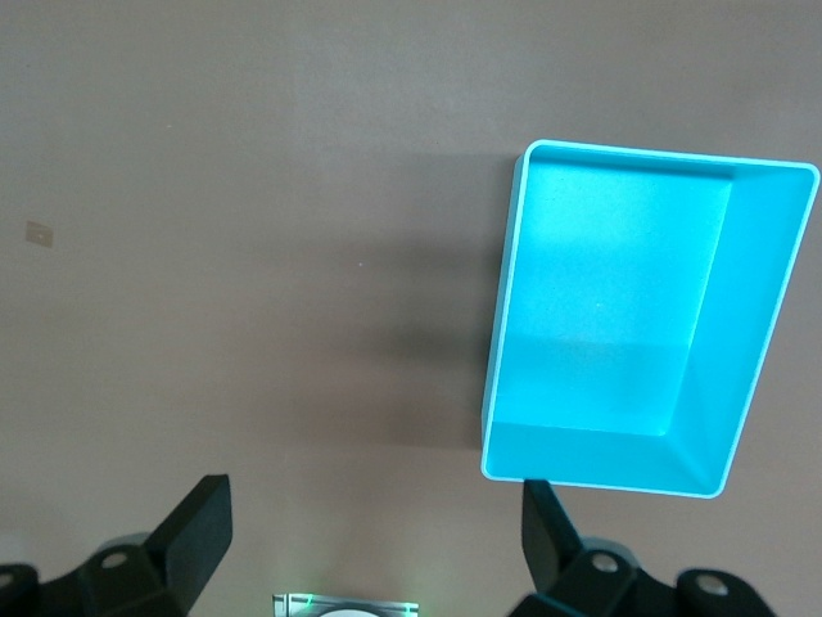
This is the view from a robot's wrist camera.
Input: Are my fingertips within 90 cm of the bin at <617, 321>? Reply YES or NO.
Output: YES
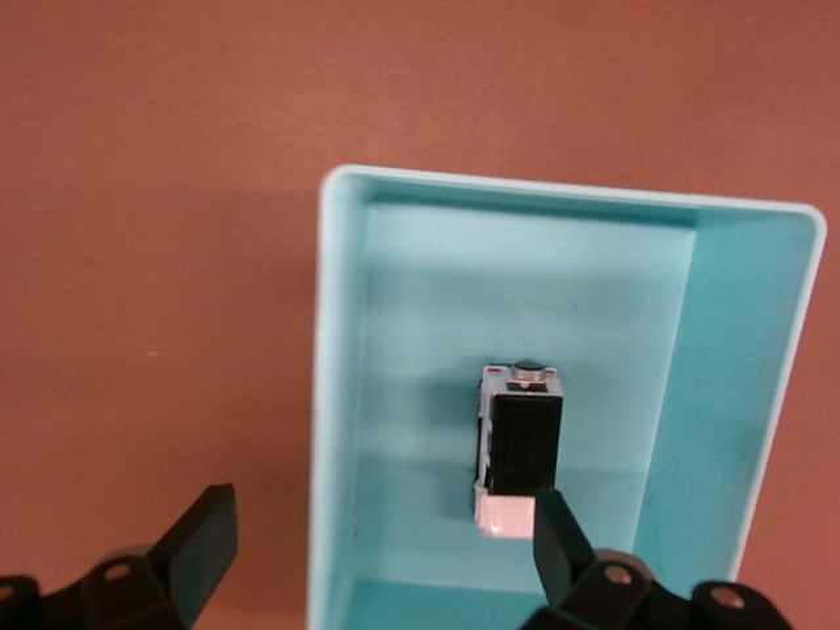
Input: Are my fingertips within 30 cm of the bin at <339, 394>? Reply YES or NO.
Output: YES
